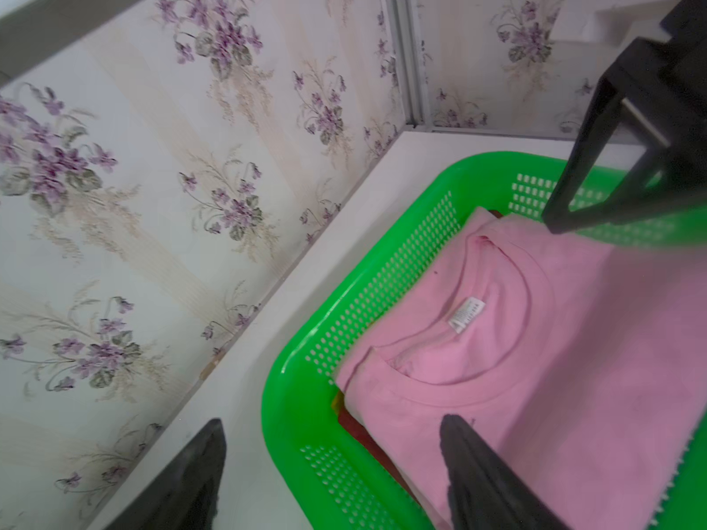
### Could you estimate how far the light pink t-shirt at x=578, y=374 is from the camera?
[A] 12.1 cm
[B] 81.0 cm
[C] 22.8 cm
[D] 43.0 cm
C

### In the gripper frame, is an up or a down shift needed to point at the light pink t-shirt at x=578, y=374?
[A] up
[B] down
B

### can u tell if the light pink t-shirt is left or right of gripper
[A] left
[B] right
B

